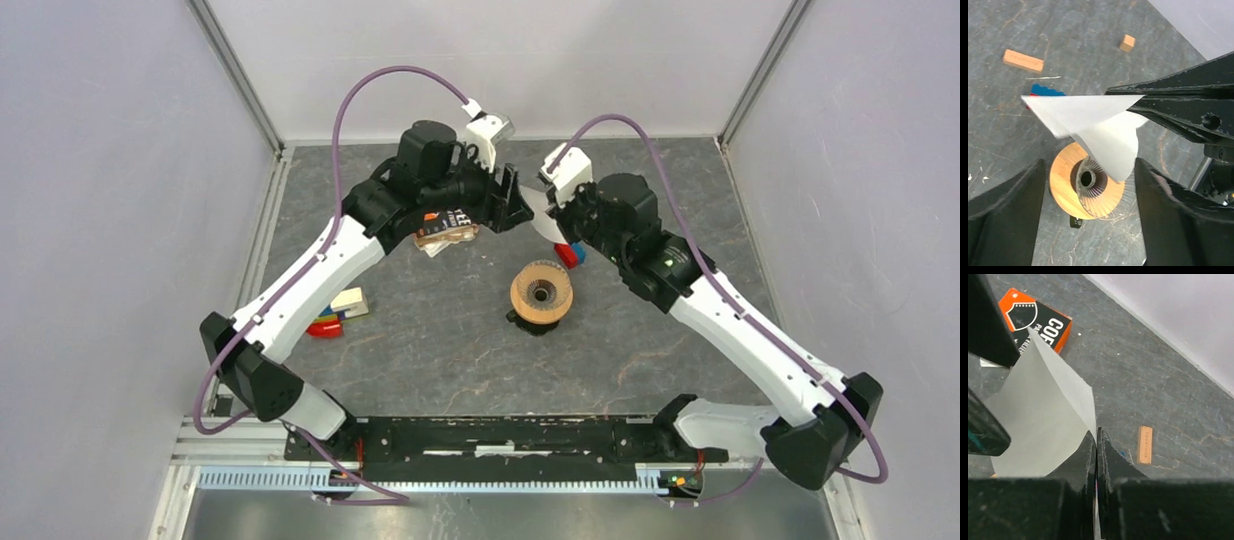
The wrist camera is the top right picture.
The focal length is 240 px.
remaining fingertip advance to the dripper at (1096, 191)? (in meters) 0.085
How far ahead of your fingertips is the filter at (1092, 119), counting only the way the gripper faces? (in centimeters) 1.4
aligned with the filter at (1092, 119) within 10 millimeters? No.
